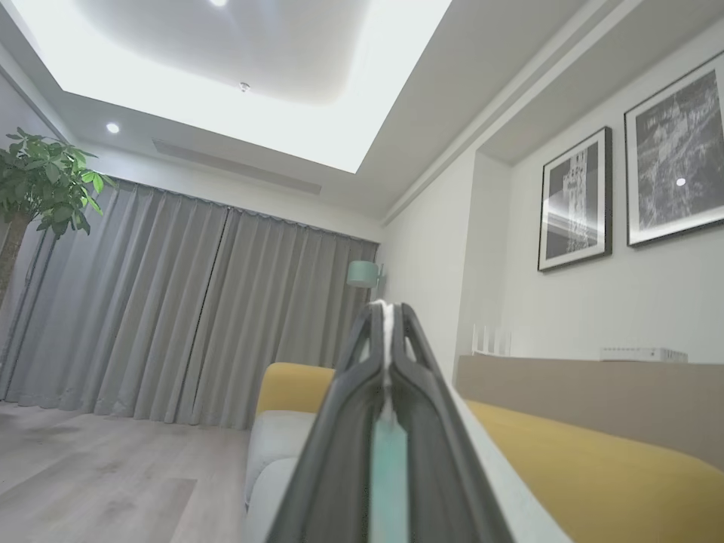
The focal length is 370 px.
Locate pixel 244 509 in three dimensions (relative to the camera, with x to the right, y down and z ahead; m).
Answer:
(-0.545, 1.105, 1.674)

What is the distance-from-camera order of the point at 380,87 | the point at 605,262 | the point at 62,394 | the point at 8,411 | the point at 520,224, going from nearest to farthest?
1. the point at 605,262
2. the point at 520,224
3. the point at 380,87
4. the point at 8,411
5. the point at 62,394

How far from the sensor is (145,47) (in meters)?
2.432

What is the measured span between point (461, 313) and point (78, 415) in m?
2.996

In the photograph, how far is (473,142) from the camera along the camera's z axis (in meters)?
2.315

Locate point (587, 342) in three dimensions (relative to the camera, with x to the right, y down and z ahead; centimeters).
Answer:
(92.9, 28.9, 144.0)

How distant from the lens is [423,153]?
278.9cm

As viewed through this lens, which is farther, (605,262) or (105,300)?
(105,300)

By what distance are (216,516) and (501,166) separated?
240.0 centimetres

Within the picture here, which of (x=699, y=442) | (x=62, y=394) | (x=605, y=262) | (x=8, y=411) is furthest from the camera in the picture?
(x=62, y=394)

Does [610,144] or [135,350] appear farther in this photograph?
[135,350]

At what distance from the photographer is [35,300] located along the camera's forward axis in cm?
306.3

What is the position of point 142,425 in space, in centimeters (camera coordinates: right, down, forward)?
(-169.8, 119.3, 285.7)

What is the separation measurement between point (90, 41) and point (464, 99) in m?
2.420

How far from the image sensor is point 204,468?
2146mm

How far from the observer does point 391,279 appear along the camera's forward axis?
3.318m

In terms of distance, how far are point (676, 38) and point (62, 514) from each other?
300.7 cm

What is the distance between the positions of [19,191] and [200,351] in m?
1.712

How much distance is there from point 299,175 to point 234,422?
2305mm

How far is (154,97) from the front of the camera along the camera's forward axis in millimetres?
2823

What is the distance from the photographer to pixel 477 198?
85.64 inches

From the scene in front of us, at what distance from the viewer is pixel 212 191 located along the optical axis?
3.585 meters

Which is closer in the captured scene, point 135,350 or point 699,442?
point 699,442
